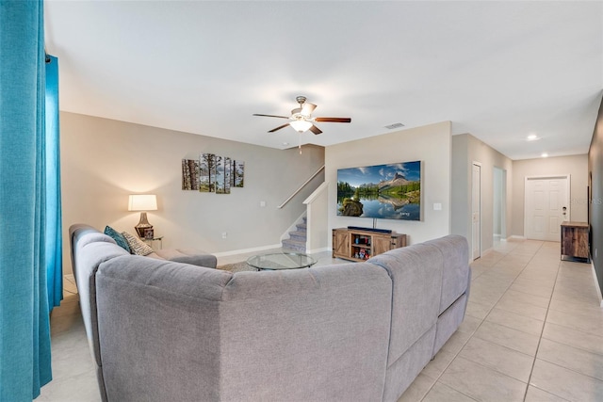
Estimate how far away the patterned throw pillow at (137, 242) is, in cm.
327.8
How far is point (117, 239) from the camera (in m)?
3.015
